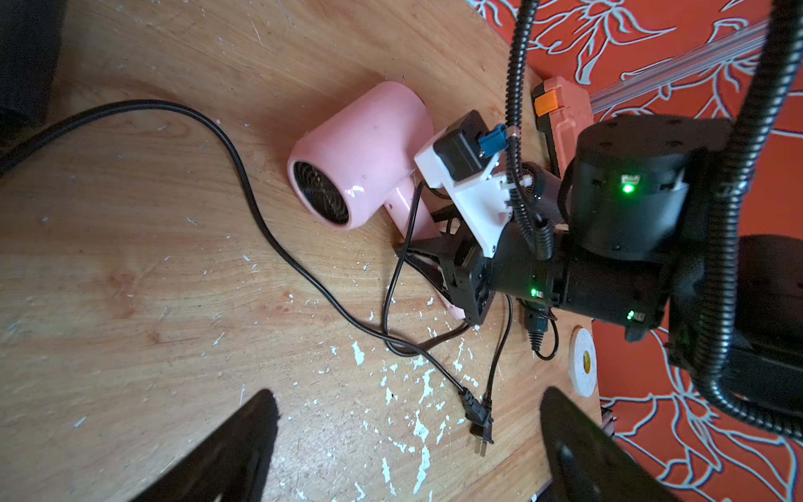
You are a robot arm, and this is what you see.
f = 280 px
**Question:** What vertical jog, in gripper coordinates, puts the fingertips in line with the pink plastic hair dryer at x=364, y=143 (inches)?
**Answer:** up: 2.3 in

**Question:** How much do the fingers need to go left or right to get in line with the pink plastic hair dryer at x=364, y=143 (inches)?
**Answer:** left: 1.2 in

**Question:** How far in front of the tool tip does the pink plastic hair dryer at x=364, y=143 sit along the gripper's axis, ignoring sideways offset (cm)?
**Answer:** approx. 14.4 cm

